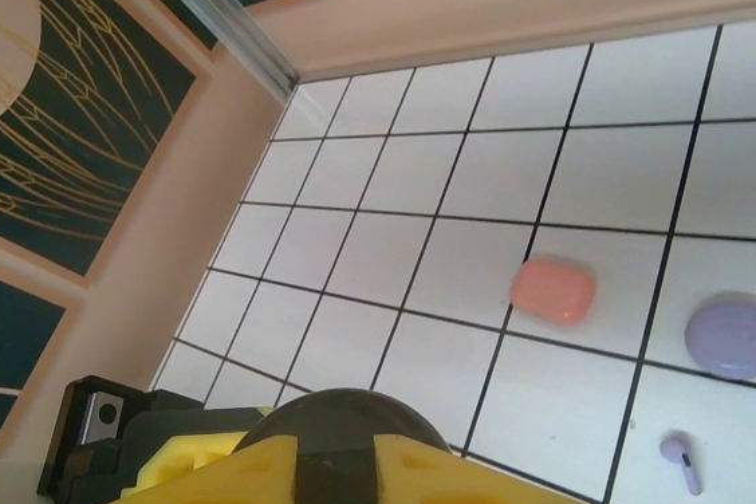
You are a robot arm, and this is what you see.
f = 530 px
(1) Question for the scene: gripper goes 10 centimetres ahead in its facing direction — is the lavender earbud at pixel x=673, y=447 still beyond it?
Solution: yes
(2) How far off are the gripper fingertips from the rounded lavender case at pixel x=721, y=329?
Solution: It's 34.0 centimetres.
(3) Tell me the sideways offset of the lavender earbud at pixel x=673, y=447 relative to the end effector.
Solution: Maybe 21.3 centimetres to the right.
